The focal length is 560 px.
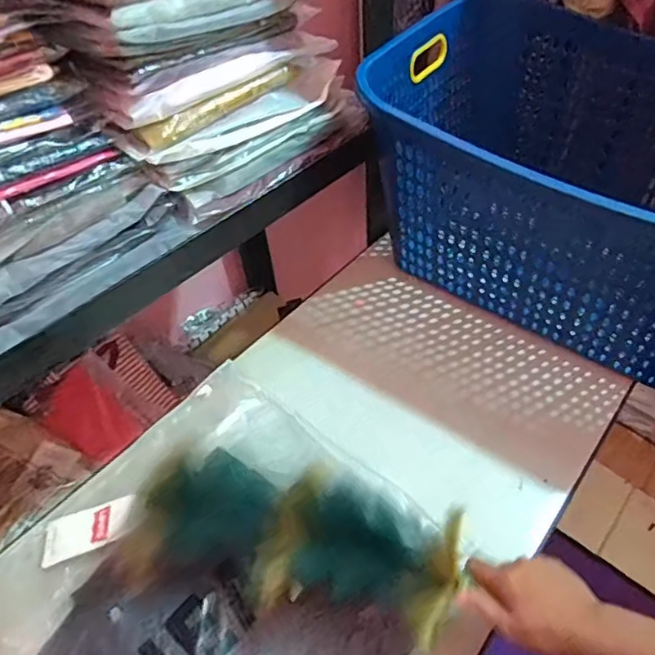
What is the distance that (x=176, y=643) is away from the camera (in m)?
0.560

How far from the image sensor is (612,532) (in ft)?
4.180

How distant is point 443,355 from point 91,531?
0.457 metres

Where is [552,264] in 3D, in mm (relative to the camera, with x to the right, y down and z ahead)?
(266, -75, 629)

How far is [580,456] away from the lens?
65.1 cm

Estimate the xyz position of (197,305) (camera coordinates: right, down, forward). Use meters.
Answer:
(-0.290, -0.056, 1.356)

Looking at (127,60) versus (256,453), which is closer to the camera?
(127,60)

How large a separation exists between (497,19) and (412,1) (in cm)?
25.4

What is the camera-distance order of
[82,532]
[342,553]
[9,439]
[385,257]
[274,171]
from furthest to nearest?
[9,439]
[385,257]
[274,171]
[82,532]
[342,553]

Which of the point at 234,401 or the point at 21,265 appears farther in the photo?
the point at 234,401

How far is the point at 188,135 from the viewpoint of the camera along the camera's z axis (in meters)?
0.650

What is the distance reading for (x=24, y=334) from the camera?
0.587 m

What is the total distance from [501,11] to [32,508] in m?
1.080

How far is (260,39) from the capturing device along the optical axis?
667 millimetres

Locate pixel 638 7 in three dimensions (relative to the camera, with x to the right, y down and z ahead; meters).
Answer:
(0.431, -0.445, 0.702)

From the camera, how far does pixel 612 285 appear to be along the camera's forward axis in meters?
0.598

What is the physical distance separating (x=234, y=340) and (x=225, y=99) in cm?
70.9

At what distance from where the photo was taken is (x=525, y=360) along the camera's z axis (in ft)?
2.462

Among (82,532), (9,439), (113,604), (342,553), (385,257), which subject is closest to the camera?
(342,553)

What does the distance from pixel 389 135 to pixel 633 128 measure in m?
0.441

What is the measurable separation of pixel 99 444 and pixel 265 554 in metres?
0.628

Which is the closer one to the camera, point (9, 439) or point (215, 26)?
point (215, 26)

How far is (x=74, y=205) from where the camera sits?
62.7 centimetres
